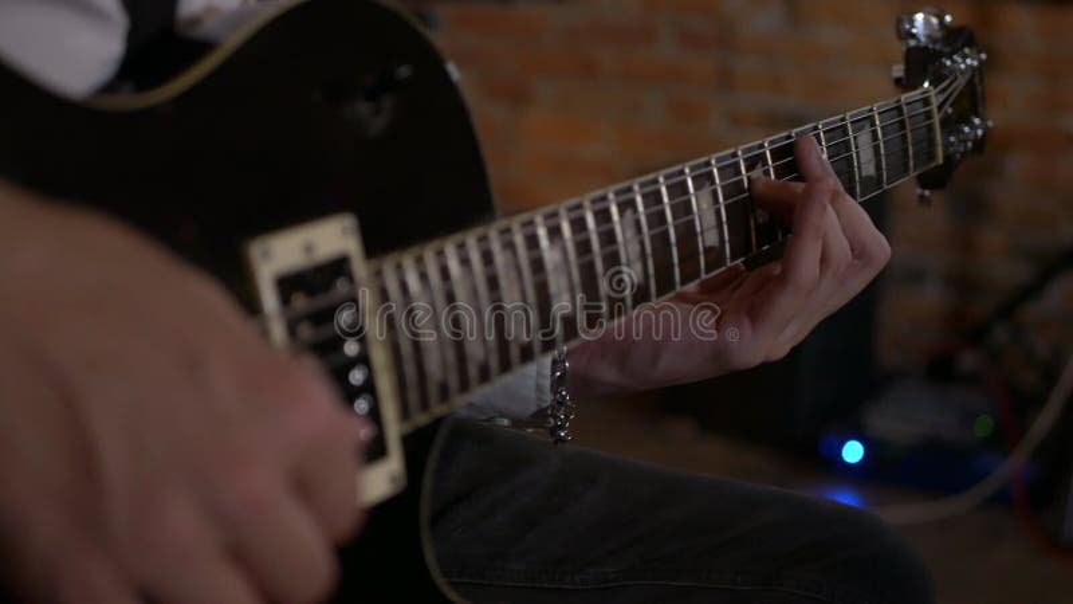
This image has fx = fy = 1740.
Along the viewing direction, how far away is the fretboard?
42.7 inches
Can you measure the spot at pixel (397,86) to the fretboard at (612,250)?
6.8 inches
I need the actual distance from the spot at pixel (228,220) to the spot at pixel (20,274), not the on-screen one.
5.1 inches
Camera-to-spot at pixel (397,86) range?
40.1 inches
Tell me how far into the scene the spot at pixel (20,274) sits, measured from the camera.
32.7 inches
